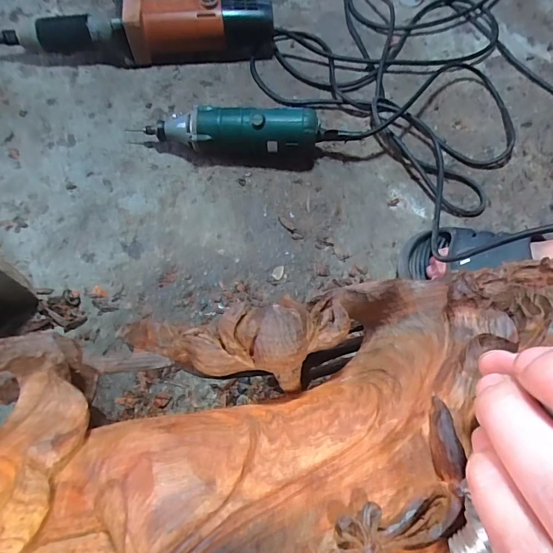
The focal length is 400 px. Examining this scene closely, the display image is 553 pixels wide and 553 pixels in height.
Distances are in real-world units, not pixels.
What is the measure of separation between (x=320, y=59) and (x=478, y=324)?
1.673ft

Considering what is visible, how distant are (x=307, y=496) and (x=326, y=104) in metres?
0.520

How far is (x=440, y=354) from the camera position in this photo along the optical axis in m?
0.201

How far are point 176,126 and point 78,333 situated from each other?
26.4cm

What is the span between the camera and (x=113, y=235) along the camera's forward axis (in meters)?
0.464

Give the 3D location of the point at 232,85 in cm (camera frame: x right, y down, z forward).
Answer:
(-6.0, -26.4, 55.6)

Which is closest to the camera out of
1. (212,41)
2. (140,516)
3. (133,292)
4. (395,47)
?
(140,516)

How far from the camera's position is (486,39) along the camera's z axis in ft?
2.012

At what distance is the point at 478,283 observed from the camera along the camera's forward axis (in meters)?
0.256

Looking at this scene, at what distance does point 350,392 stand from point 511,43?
674mm

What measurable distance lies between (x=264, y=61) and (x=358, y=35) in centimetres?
15.5

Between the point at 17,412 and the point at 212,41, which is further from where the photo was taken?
the point at 212,41

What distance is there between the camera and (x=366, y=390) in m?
0.188

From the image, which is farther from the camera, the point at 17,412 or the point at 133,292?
the point at 133,292

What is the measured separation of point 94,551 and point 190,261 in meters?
0.341

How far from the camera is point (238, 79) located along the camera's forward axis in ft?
1.850

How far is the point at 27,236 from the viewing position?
0.463 meters

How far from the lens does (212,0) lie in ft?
1.716

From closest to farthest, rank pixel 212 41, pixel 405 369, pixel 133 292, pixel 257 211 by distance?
pixel 405 369 → pixel 133 292 → pixel 257 211 → pixel 212 41

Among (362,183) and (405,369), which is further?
(362,183)

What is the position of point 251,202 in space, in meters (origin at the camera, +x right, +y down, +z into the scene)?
(-0.030, -0.089, 0.488)

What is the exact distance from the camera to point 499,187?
516 mm

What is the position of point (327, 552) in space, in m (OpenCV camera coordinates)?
(0.017, 0.092, 0.134)
